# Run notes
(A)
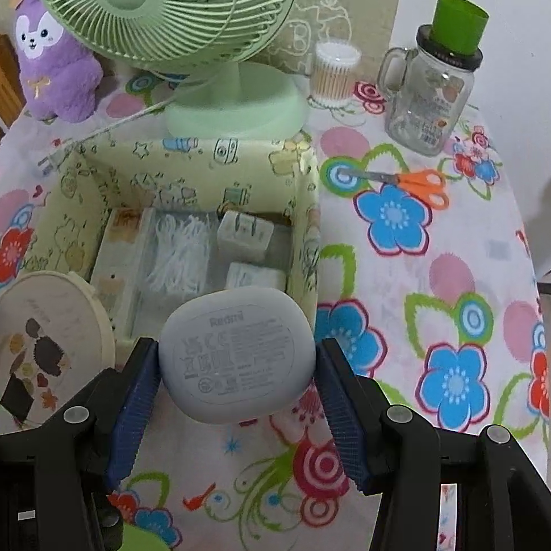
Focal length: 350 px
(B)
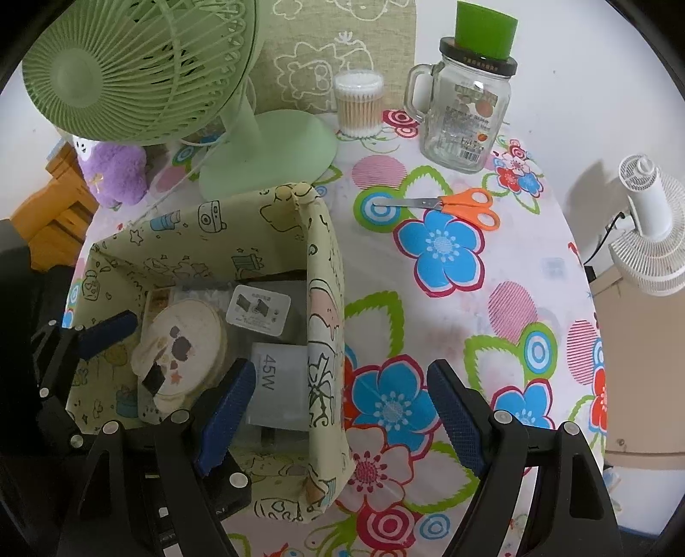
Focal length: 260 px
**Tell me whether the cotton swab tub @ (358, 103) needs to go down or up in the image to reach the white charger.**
Down

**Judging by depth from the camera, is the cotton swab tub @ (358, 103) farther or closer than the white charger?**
Farther

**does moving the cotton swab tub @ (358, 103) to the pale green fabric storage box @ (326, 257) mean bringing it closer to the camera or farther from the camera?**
Closer

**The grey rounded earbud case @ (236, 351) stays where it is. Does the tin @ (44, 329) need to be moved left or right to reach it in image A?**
Right

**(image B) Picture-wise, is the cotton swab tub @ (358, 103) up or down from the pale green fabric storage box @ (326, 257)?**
Up

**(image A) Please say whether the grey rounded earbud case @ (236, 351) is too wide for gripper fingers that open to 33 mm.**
Yes

